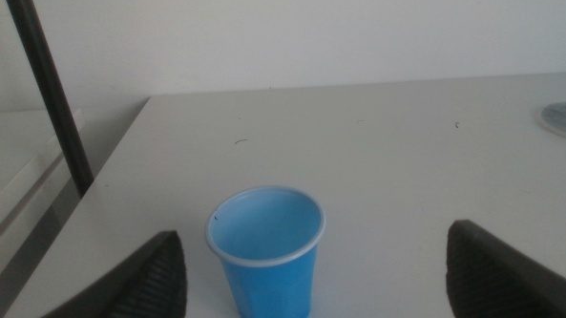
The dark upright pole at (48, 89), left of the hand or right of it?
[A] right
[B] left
B
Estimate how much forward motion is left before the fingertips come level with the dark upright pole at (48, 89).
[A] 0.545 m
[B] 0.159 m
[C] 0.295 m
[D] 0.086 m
C
